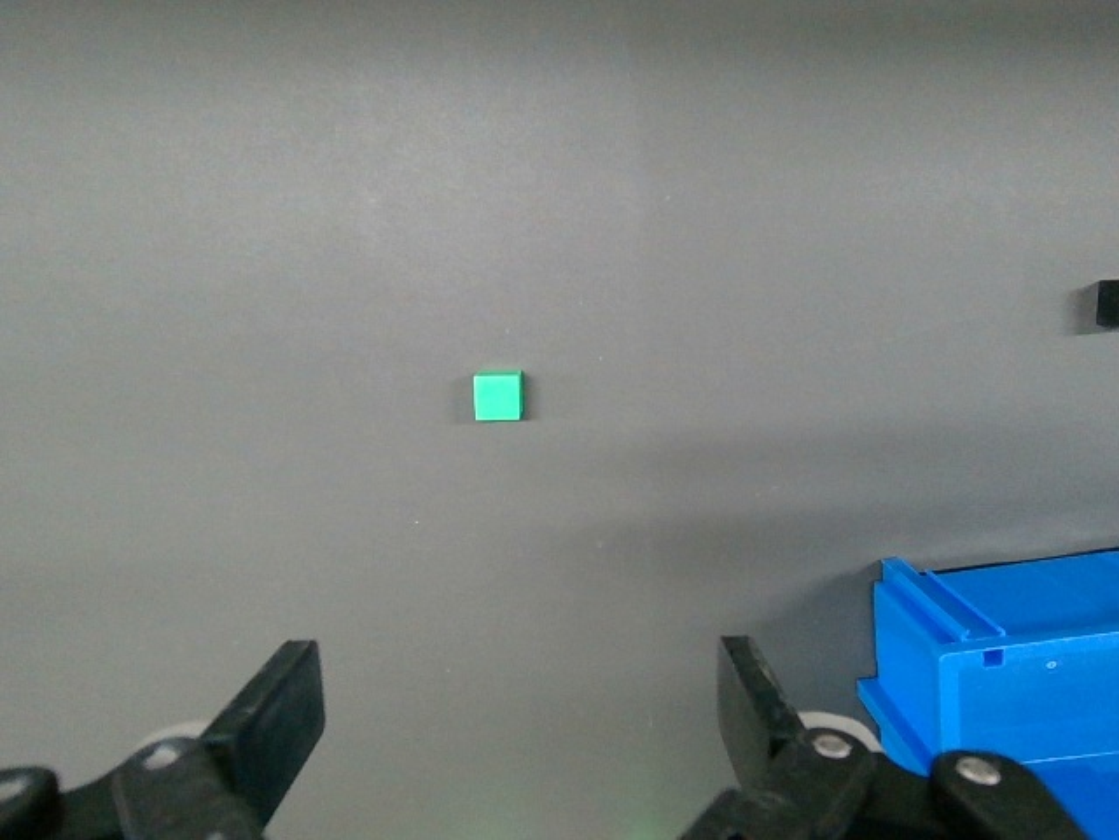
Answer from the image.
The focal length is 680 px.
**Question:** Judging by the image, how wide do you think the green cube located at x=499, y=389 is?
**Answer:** 3.8 cm

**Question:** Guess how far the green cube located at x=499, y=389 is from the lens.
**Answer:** 53.7 cm

